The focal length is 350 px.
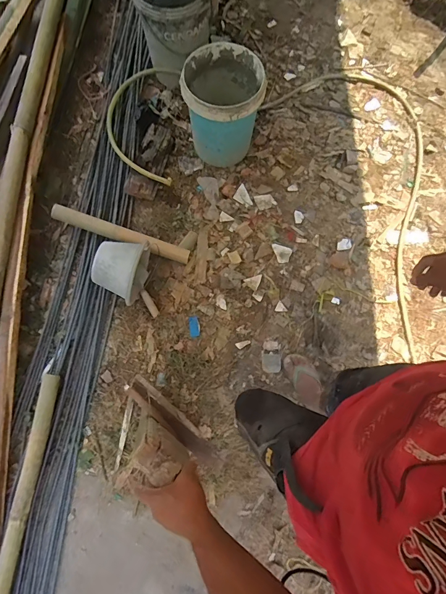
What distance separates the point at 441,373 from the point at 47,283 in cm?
148.4

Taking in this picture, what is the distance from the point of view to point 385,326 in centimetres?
148.4

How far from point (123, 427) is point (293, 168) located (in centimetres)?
137.1

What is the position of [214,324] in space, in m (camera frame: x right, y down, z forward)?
(-0.035, 0.117, 1.471)

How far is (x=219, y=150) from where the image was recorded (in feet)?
5.433

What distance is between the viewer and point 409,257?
5.099 feet

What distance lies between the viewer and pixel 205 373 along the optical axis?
1398 millimetres

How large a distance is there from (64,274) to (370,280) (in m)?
1.346

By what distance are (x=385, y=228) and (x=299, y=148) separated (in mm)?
560

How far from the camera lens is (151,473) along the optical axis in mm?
603

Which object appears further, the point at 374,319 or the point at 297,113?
the point at 297,113

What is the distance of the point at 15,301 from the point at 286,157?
4.431ft

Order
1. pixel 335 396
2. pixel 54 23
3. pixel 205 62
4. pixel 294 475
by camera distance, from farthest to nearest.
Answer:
pixel 54 23
pixel 205 62
pixel 335 396
pixel 294 475

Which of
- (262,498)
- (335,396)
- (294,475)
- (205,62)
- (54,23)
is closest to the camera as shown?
(294,475)

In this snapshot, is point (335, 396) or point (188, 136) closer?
point (335, 396)

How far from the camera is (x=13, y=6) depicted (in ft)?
5.196

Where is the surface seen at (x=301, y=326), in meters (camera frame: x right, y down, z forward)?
(0.337, 0.128, 1.481)

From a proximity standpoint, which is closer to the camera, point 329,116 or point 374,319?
point 374,319

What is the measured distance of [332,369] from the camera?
1.422m

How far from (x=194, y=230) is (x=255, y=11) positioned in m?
1.451

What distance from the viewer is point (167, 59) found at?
1.646m

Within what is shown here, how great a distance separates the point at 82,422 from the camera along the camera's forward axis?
4.388 ft

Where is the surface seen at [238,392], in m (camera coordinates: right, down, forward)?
(0.061, 0.382, 1.386)
